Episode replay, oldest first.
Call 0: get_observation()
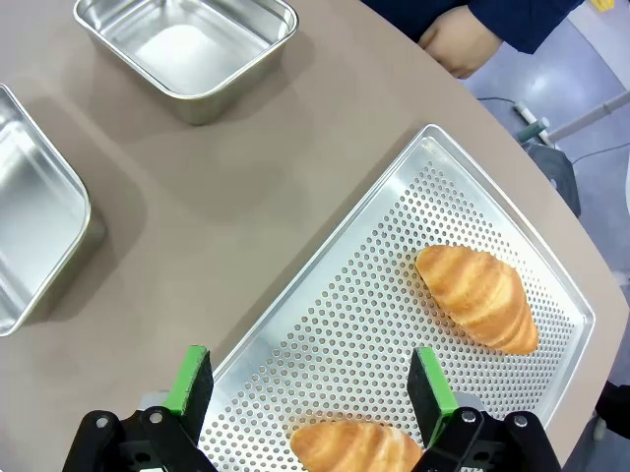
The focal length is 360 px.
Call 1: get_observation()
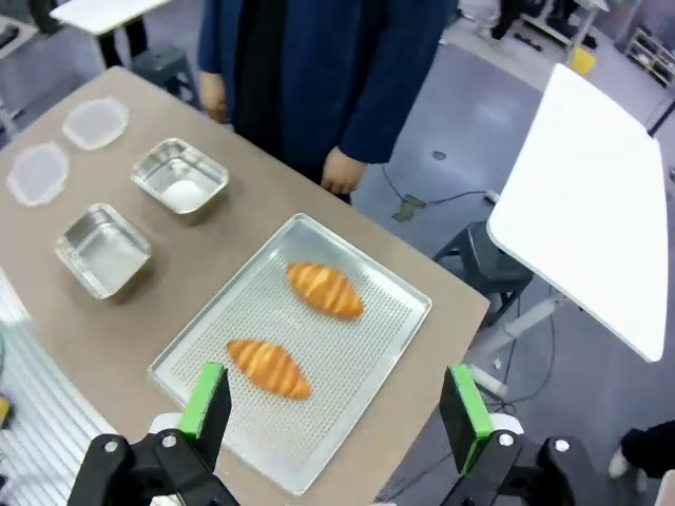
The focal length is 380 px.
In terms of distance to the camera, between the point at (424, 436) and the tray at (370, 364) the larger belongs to the point at (424, 436).
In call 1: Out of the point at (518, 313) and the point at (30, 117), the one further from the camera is the point at (30, 117).
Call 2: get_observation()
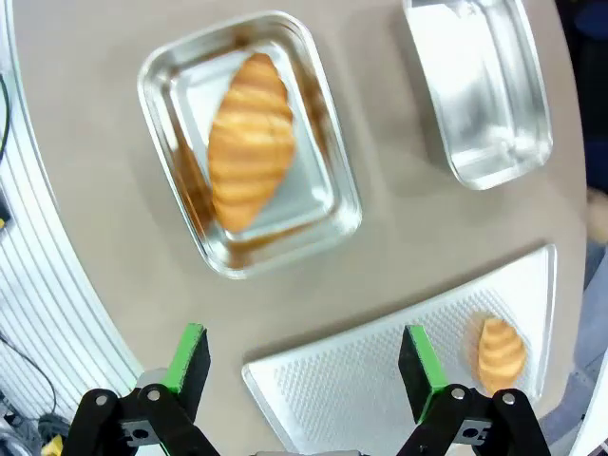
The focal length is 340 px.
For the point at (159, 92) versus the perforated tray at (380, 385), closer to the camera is the point at (159, 92).
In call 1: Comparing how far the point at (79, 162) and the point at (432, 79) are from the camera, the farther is the point at (432, 79).
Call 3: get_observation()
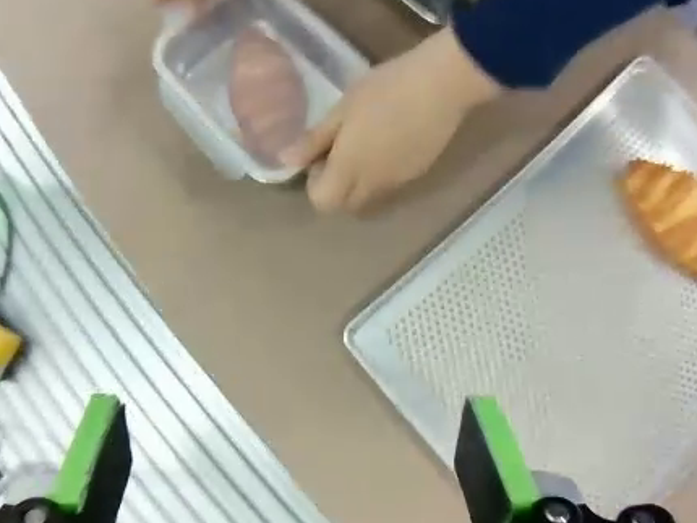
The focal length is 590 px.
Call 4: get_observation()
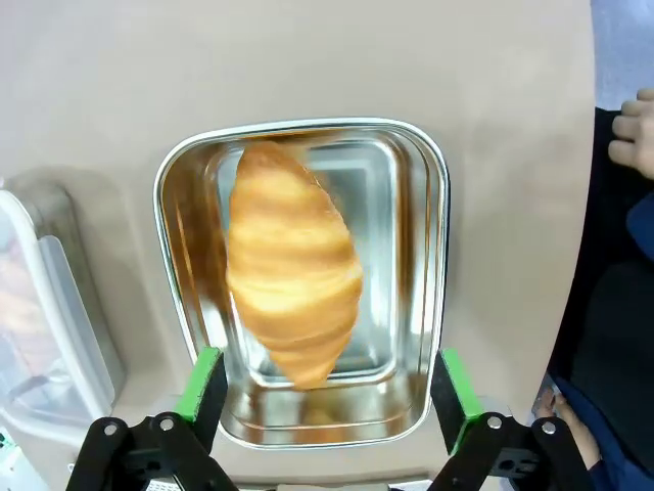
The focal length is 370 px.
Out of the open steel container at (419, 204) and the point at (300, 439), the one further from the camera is the point at (300, 439).
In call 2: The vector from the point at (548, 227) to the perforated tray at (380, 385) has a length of 288 mm.
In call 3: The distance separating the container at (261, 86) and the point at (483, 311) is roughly 274 mm.
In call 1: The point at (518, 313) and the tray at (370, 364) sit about 1341 mm from each other.
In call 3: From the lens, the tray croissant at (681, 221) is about 450 mm away.
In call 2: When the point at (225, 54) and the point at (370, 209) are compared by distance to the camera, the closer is the point at (225, 54).
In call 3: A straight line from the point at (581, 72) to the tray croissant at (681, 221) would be 176 mm long.
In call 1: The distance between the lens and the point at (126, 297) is 597 mm.
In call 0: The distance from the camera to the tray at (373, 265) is 278 mm.
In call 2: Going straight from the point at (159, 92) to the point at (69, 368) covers 528 mm.
